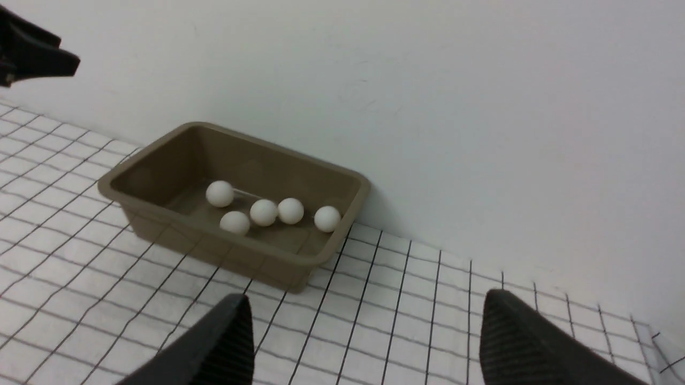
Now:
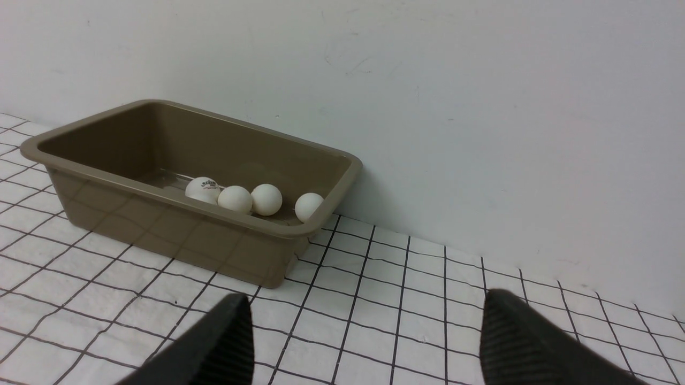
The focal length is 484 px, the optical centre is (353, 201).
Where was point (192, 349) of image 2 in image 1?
on the gripper
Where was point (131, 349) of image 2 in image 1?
hidden
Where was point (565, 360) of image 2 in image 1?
on the gripper
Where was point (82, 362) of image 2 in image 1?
hidden
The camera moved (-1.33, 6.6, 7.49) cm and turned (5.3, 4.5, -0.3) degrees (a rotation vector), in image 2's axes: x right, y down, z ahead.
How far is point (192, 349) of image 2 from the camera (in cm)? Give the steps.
Same point in image 1: it moves with the camera, so can't triangulate
Depth ≈ 8.8 cm
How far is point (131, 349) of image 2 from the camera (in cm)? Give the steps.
Same point in image 1: hidden, so can't triangulate
Depth ≈ 39.3 cm
